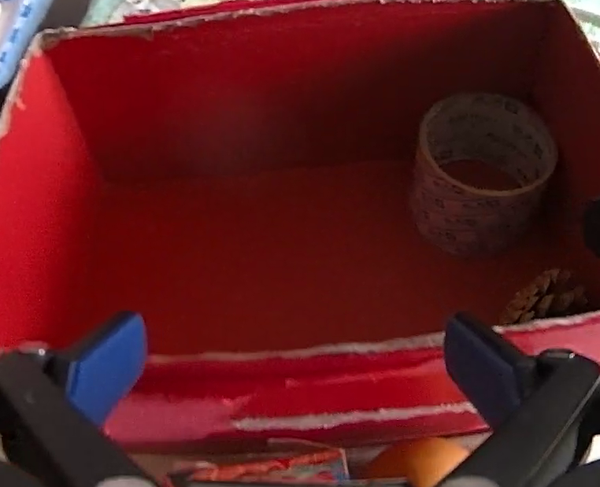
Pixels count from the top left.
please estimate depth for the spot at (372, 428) 9.6 inches, roughly.
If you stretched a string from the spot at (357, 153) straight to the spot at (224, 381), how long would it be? ~9.0 inches
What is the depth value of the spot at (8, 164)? The depth is 9.9 inches.
